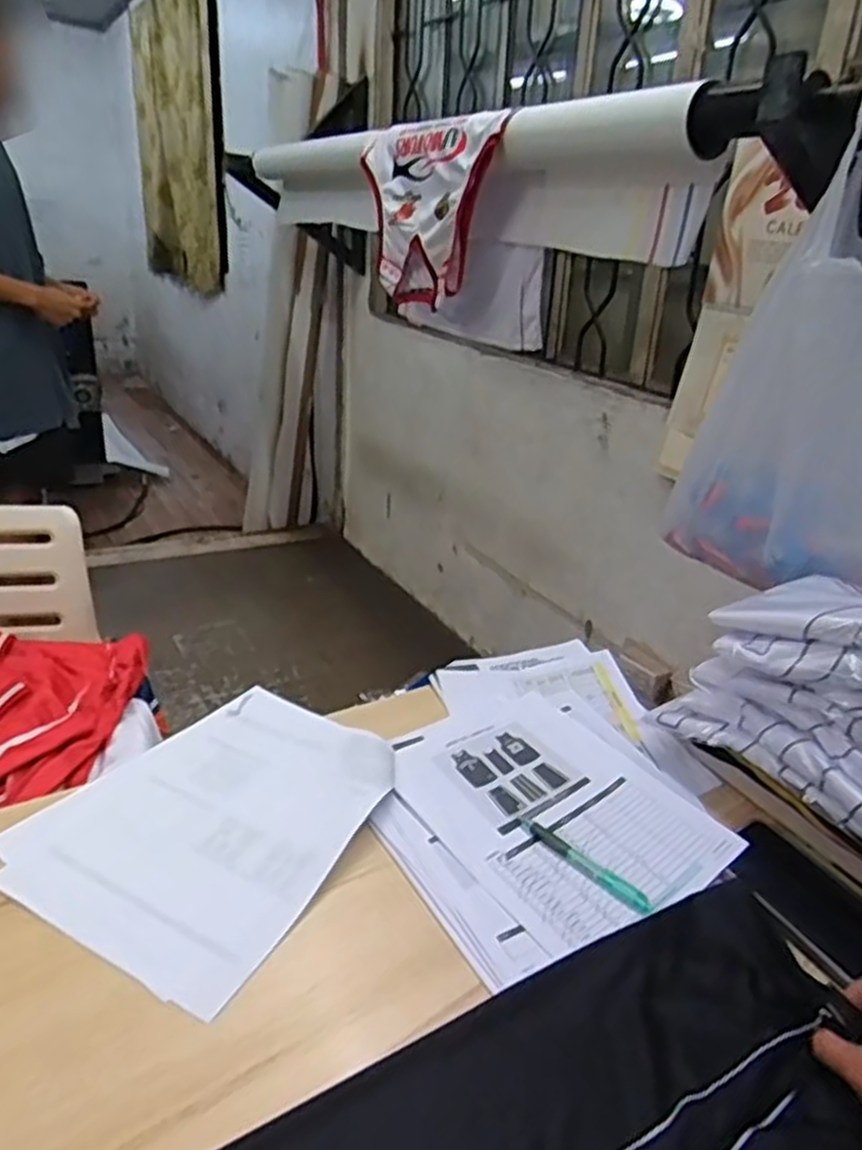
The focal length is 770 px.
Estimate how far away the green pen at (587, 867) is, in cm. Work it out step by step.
Edges: (521, 819), (652, 912)
True span parallel to the image plane ≈ 13.8 cm
Apparent span = √((652 - 521)² + (912 - 819)²) = 161 px
Distance from the camera = focal length × true span / apparent span = 770 × 13.8 / 161 = 66.0 cm
